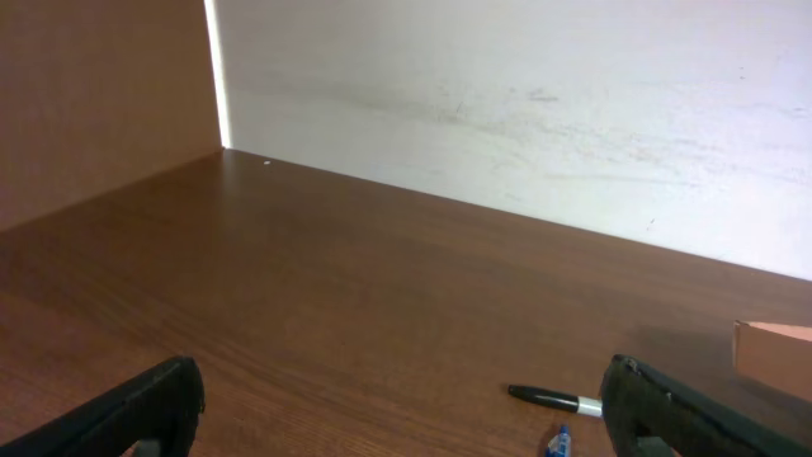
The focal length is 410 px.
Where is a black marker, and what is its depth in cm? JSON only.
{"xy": [555, 401], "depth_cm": 31.0}
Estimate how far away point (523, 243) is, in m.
0.542
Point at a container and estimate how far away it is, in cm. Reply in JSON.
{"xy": [774, 356], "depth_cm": 29.0}
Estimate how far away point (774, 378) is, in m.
0.290
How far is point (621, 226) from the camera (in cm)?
57.9
